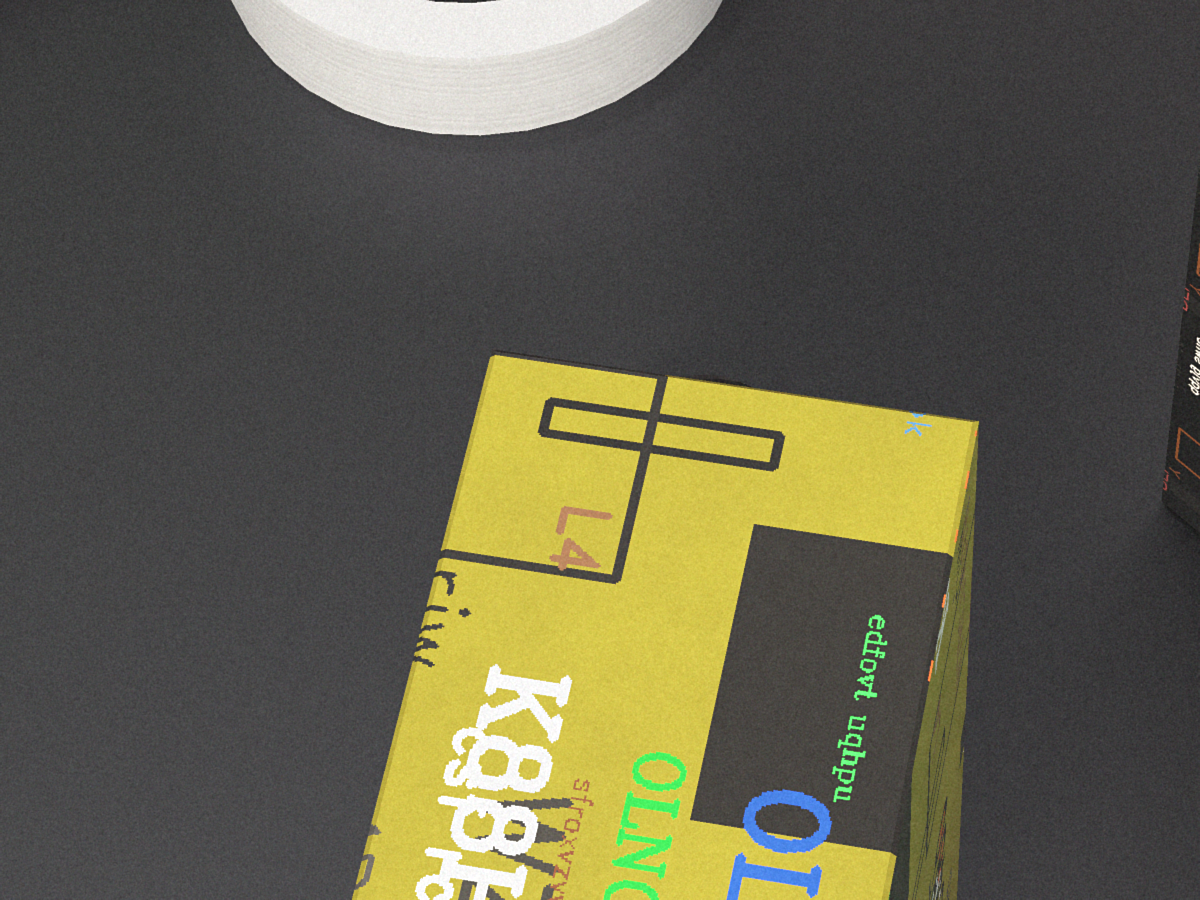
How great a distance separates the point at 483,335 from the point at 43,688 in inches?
4.07

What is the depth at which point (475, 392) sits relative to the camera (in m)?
0.835

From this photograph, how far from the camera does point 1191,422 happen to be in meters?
0.788

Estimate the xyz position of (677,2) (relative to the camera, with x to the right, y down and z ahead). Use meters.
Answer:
(0.014, -0.082, 0.858)

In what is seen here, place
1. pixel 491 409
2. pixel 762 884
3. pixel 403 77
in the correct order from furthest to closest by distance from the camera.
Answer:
pixel 403 77
pixel 491 409
pixel 762 884

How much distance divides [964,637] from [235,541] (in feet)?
0.592

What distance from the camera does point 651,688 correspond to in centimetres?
62.3

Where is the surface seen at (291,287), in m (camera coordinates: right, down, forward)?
(-0.056, -0.030, 0.849)

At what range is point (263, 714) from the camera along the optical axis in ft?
2.633

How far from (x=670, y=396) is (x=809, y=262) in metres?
0.203

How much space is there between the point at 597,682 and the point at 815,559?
0.035 meters

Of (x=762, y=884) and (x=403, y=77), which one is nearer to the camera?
(x=762, y=884)

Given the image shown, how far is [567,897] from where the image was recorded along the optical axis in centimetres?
60.8

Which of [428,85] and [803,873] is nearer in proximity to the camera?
[803,873]

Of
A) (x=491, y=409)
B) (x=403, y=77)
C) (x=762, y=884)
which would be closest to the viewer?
(x=762, y=884)

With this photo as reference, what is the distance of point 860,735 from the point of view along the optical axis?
618mm

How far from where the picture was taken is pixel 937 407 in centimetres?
82.9

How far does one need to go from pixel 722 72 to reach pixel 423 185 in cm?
6.0

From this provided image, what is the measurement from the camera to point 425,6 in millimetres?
851

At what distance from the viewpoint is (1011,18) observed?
87.3 cm

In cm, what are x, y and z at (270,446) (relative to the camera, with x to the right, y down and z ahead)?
(-5.9, -0.1, 83.1)

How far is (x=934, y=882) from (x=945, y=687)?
0.054 m

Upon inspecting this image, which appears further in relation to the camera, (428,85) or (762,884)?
(428,85)
